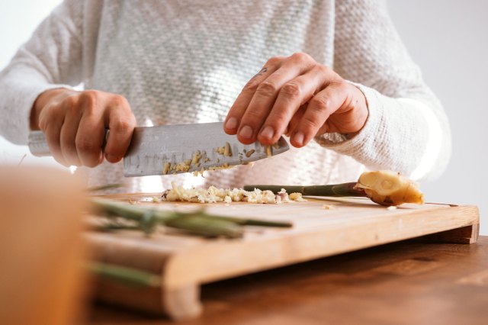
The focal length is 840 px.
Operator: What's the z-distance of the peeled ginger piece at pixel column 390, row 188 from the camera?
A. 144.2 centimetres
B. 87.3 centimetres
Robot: B
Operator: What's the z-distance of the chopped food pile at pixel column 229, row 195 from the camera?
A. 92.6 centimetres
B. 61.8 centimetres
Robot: A
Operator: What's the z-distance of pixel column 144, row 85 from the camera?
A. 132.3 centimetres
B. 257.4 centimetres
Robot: A
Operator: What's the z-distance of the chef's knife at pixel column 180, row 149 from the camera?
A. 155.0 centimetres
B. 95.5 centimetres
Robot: B
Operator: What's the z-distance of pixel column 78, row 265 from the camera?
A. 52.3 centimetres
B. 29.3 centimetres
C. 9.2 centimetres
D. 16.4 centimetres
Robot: A
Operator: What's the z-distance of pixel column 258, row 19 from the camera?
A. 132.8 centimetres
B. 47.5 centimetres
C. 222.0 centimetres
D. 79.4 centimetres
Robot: A
